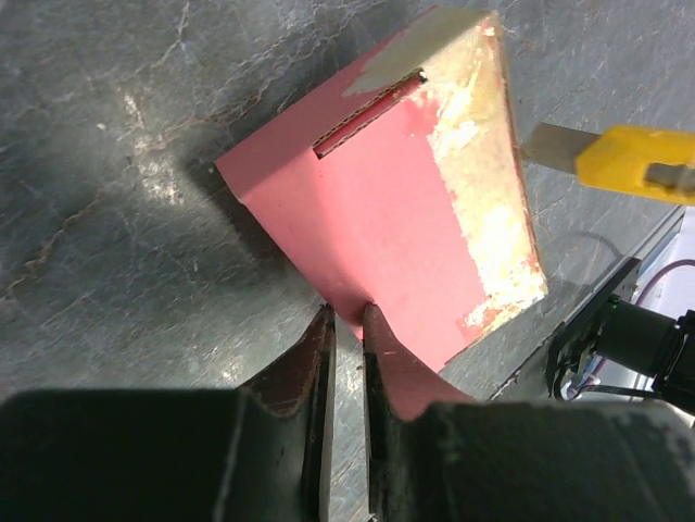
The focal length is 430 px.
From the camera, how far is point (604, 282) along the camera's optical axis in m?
0.445

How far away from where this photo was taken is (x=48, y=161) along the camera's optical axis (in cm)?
9.5

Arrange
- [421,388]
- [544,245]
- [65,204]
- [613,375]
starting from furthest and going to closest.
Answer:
1. [613,375]
2. [544,245]
3. [65,204]
4. [421,388]

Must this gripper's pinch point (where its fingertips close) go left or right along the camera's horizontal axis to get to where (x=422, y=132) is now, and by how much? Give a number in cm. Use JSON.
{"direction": "right", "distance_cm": 2.1}

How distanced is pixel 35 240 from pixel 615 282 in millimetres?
501

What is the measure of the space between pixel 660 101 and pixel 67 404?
0.481 meters

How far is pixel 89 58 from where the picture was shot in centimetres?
9.4

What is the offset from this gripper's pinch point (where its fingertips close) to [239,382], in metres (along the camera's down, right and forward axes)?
(0.024, -0.039, 0.005)

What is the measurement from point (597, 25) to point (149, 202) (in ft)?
0.896

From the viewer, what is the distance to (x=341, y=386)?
19.6 cm

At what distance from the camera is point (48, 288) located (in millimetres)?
103

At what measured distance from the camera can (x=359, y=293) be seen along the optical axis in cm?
14.1

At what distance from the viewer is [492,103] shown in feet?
0.405

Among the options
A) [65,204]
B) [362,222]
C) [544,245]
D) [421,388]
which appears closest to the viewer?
[421,388]

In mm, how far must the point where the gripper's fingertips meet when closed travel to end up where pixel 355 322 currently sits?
3

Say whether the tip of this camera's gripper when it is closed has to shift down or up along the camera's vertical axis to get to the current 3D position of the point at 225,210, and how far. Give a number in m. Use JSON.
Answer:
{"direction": "up", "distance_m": 0.035}

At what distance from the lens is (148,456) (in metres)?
0.031

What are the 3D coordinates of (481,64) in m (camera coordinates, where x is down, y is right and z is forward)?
(-0.054, 0.035, 0.115)

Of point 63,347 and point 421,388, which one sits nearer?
point 421,388

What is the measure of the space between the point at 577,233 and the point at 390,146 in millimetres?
283

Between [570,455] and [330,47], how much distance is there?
0.134m

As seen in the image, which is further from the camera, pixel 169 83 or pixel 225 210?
pixel 225 210

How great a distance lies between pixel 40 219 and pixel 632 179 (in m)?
0.155

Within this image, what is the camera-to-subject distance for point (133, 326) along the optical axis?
0.396 ft

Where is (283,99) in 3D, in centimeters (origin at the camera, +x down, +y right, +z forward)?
(-4.9, -2.1, 12.9)

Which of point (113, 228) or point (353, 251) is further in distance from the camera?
point (353, 251)

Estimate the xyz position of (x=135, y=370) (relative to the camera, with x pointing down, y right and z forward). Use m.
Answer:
(0.032, -0.065, 0.125)
